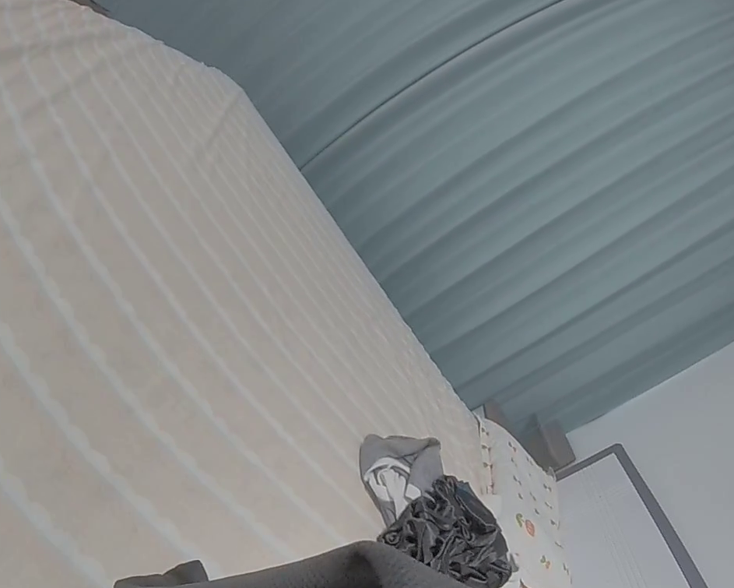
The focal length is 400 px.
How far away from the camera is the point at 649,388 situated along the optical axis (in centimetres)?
159.5

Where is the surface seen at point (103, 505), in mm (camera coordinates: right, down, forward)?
(-232, 163, 286)

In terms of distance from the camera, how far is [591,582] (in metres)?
0.882

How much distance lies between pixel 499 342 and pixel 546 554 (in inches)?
39.15

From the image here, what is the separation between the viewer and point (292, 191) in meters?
1.260

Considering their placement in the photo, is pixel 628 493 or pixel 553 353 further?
pixel 553 353

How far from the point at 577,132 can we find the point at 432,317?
995 mm

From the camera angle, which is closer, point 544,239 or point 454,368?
point 544,239

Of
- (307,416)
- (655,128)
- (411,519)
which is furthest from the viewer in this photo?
(655,128)

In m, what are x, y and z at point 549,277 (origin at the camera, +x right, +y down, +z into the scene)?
(0.765, -0.093, 1.633)

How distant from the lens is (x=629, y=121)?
4.746 ft

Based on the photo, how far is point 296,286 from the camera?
0.880 meters

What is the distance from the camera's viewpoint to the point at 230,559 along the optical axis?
0.343 metres

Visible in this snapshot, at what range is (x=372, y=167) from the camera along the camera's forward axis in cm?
171.7

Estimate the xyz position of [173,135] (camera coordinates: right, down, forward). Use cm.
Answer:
(-39.4, -33.3, 80.4)

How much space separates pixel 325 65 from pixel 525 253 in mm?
1149

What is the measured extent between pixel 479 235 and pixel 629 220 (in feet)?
2.118

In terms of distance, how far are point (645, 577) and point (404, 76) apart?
1.975 m

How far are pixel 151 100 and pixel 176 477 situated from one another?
78.6cm

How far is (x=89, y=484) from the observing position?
0.952ft

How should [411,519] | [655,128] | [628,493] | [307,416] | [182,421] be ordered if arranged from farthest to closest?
[655,128], [628,493], [307,416], [411,519], [182,421]

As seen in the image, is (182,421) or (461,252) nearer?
(182,421)

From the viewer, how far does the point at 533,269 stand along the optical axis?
164.1 cm
